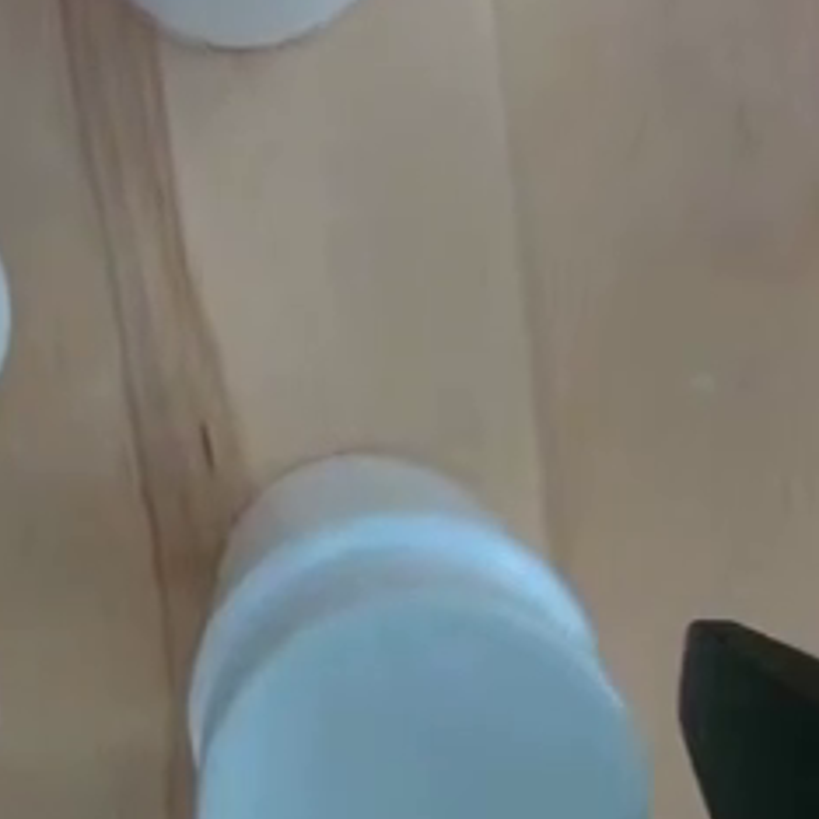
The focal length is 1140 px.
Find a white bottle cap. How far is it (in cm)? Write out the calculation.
Position in the image: (414, 729)
Opposite edges: (196, 753), (633, 722)
Span in pixels = √((633 − 196)² + (753 − 722)²) = 438 px
Actual span ≈ 3.4 cm
Distance = focal length × actual span ÷ span in pixels = 1140 × 3.4 ÷ 438 = 8.8 cm
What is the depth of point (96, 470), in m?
0.157
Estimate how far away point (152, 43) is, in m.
0.150
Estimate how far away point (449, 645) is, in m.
0.089
